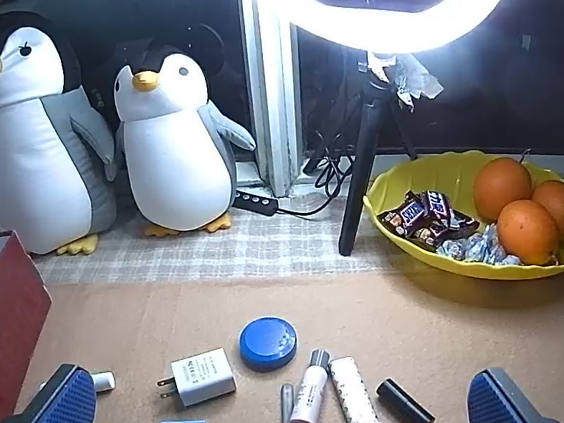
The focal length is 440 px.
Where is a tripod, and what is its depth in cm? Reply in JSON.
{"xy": [364, 155], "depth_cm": 45.3}
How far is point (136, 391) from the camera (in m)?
0.365
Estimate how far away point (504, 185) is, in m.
0.466
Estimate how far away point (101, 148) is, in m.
0.482
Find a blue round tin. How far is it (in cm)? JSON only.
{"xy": [267, 344], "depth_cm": 38.2}
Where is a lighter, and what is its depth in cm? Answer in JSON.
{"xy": [355, 414], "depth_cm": 32.6}
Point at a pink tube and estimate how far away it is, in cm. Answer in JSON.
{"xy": [308, 400], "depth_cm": 32.9}
